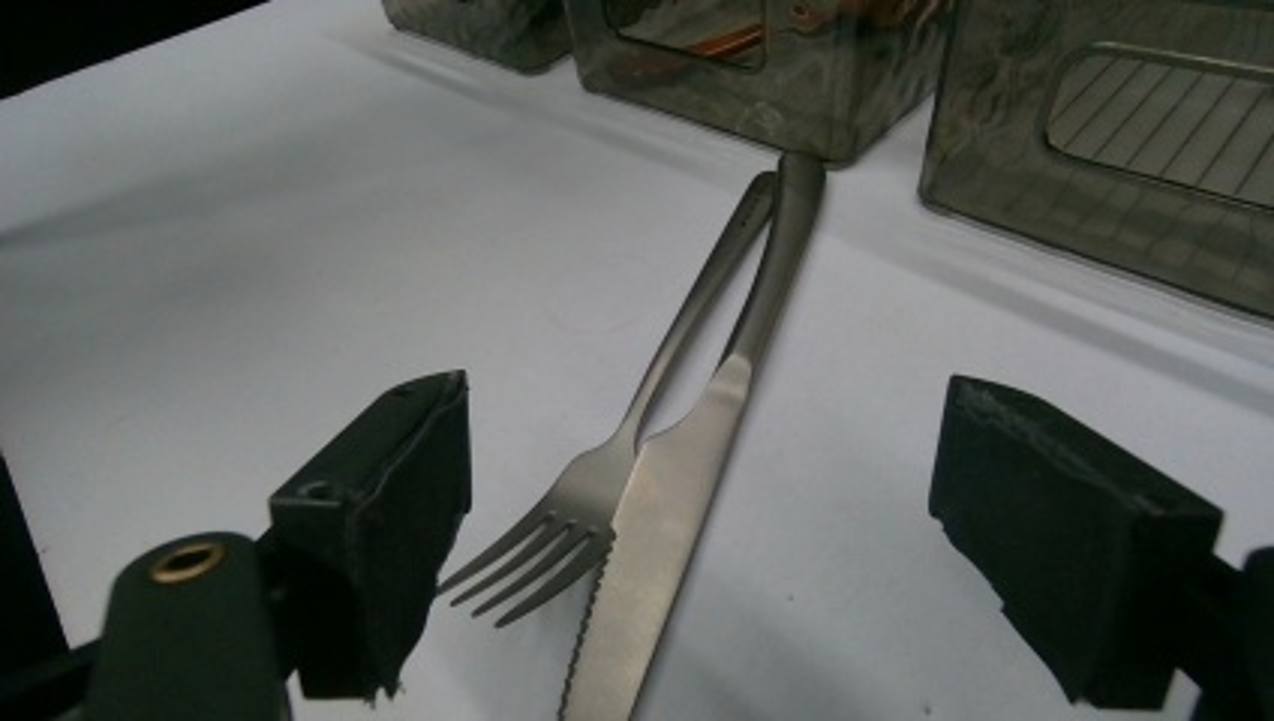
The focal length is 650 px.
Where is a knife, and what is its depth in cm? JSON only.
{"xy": [683, 458], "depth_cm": 16.9}
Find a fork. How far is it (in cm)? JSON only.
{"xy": [560, 536], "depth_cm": 16.0}
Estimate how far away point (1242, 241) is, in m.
0.162
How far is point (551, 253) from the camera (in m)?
0.235
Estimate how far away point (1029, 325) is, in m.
0.182
